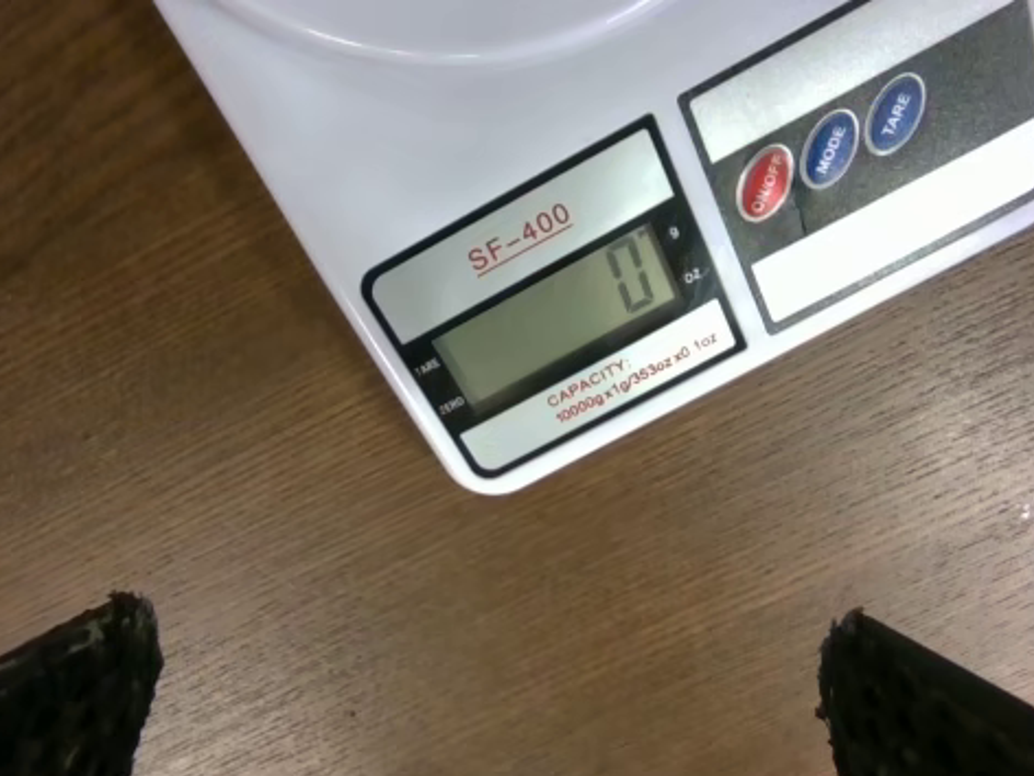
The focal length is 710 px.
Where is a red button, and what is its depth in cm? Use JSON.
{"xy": [767, 176], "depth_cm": 14.7}
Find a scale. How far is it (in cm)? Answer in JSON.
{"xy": [605, 187], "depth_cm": 14.5}
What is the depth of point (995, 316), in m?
0.177
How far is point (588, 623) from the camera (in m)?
0.197
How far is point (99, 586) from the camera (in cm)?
18.9
